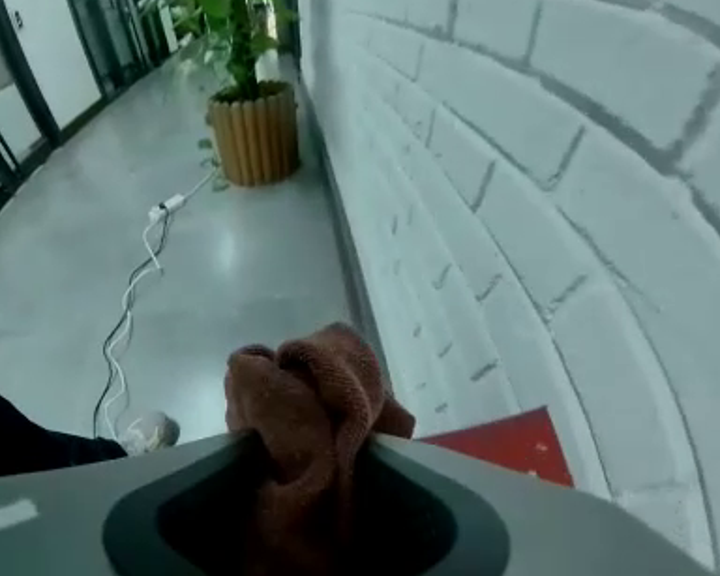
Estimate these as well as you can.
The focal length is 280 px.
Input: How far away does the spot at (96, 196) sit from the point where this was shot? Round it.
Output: Depth: 114 cm.
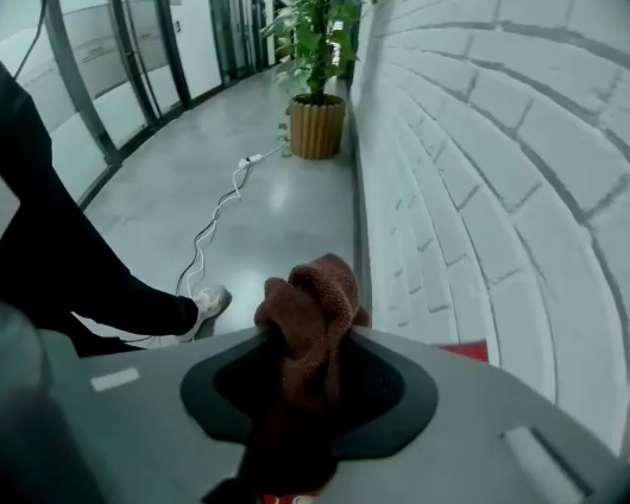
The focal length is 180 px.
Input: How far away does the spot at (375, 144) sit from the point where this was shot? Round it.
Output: Depth: 66 cm.
